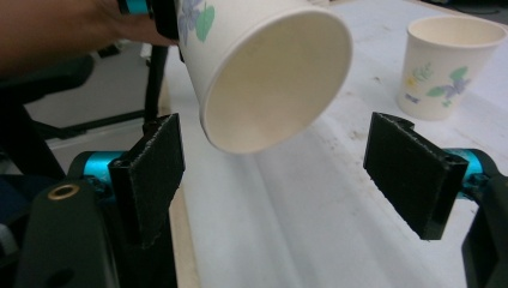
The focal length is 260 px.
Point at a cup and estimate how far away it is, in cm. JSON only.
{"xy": [440, 48], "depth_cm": 21.2}
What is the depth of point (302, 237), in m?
0.187
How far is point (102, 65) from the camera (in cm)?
212.3
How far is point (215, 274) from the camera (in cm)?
17.5
